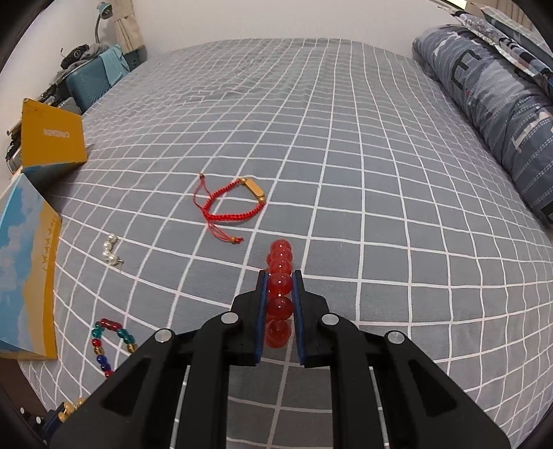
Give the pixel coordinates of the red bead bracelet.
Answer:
(280, 294)

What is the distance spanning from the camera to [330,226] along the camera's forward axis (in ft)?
0.66

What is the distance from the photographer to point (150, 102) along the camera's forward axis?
0.48 meters

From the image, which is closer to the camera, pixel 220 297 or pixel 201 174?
pixel 220 297

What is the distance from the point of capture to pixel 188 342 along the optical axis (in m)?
0.07

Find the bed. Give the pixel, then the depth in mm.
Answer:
[381, 172], 249 mm

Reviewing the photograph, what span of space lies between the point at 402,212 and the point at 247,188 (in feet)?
0.58

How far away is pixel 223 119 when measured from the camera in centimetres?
35.1

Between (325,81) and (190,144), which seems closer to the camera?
(190,144)

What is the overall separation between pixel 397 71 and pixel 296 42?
1.427ft

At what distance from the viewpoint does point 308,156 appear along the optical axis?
0.889ft

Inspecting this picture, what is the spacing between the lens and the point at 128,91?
1.976ft

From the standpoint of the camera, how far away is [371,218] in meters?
0.20

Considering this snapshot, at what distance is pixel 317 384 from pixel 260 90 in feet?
1.79

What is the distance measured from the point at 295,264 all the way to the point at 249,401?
4.74 inches

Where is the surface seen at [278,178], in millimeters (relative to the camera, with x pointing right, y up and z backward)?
(2, 53, -245)

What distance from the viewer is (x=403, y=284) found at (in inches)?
6.33

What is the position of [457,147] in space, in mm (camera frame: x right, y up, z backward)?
(377, 163, -308)

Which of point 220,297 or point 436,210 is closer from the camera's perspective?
point 220,297
